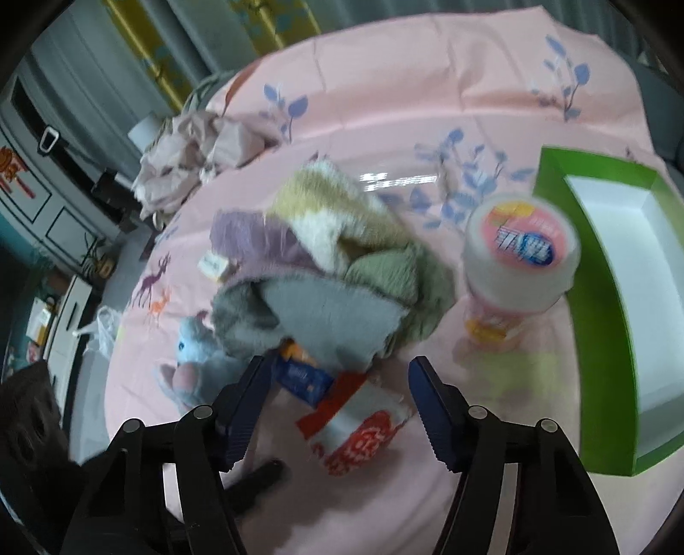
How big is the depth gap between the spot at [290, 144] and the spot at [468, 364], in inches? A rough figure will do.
11 in
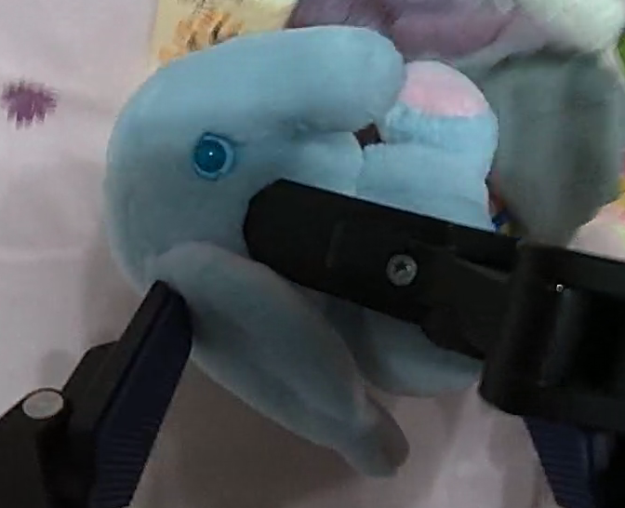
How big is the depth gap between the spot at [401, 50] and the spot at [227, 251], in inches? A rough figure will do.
3 in
